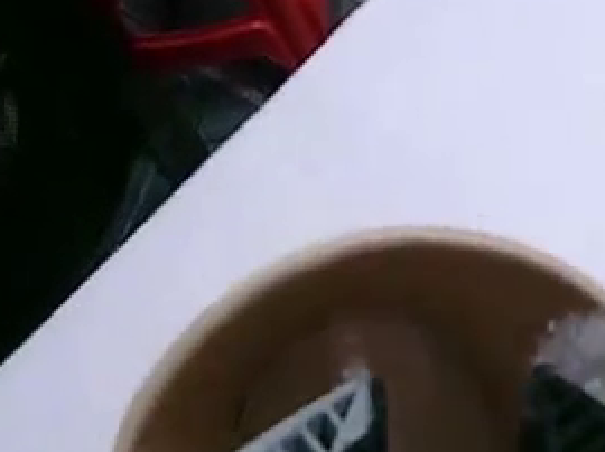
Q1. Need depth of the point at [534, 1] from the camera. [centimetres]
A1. 46.1 cm

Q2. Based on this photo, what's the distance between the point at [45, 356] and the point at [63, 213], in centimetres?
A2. 34.5 cm

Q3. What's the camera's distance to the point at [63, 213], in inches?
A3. 31.0 in

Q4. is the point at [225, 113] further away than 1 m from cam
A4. yes

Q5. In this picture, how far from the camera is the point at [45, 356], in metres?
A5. 0.455 m

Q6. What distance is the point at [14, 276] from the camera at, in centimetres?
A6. 75.8 cm

